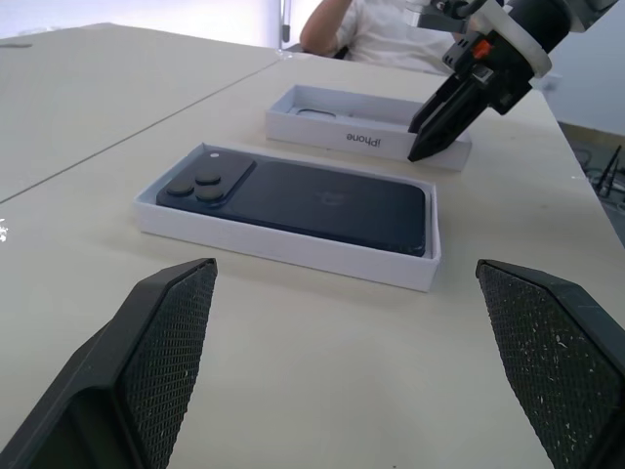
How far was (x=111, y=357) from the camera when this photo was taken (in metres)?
0.059

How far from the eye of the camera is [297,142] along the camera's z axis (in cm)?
36.5

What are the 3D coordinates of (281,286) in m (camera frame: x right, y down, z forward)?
(-0.017, 0.027, 0.207)

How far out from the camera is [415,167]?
1.125 feet

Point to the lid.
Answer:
(363,119)

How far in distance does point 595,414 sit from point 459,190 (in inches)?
10.97

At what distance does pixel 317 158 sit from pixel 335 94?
0.381ft

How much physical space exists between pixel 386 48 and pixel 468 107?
835 mm

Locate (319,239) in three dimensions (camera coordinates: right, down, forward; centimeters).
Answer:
(0.3, 0.2, 20.3)

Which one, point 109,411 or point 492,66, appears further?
point 492,66

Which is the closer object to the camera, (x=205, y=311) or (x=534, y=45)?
(x=205, y=311)

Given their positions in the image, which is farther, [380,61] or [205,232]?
[380,61]

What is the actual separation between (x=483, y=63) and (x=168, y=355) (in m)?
0.293

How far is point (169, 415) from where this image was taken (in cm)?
7.1

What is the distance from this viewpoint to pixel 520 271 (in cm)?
8.7

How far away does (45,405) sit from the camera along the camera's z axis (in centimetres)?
5.4

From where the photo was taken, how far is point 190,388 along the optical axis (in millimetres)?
82

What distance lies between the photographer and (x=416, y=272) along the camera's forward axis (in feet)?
0.669
